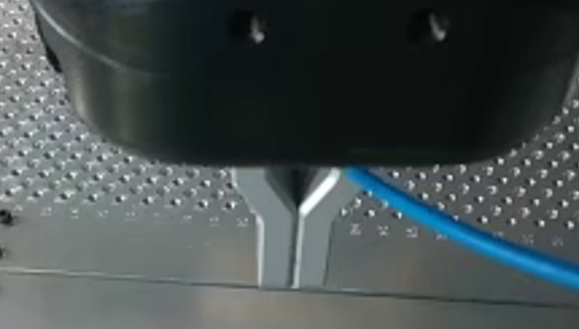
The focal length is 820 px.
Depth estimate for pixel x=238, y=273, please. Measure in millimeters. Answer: Along the camera's viewing axis, pixel x=238, y=273 is 543mm out.
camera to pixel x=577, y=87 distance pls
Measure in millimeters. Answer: The camera is separated from pixel x=577, y=87 by 703mm.
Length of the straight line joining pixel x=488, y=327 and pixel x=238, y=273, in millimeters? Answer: The 3D distance between pixel x=488, y=327 and pixel x=238, y=273 comes to 165mm.
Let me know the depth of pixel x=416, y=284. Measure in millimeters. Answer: Pixel x=416, y=284 lies at roughly 548mm from the camera.
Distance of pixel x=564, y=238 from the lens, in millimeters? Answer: Seen from the camera, pixel x=564, y=238 lies at a depth of 585mm.
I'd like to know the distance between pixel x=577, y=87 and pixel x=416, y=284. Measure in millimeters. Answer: Between pixel x=577, y=87 and pixel x=416, y=284, the distance is 260mm.
